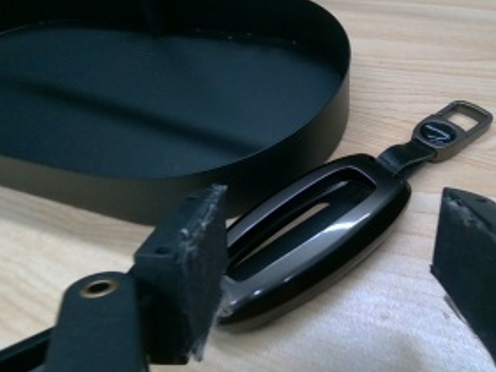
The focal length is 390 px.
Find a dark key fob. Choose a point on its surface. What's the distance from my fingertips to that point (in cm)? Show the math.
Where the fingertips would meet: at (329, 223), depth ≈ 11.2 cm
Dark key fob: at (311, 231), depth ≈ 13.5 cm
Ahead = object depth − fingertip depth = 13.5 − 11.2 = 2.3 cm
Right of the fingertips ≈ -0.5 cm
Down from the fingertips ≈ 0.4 cm
Total distance = √(ahead² + right² + down²) = √(2.3² + (-0.5)² + 0.4²) = 2.4 cm
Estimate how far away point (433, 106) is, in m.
0.194
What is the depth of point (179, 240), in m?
0.073
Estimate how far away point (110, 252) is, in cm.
15.6
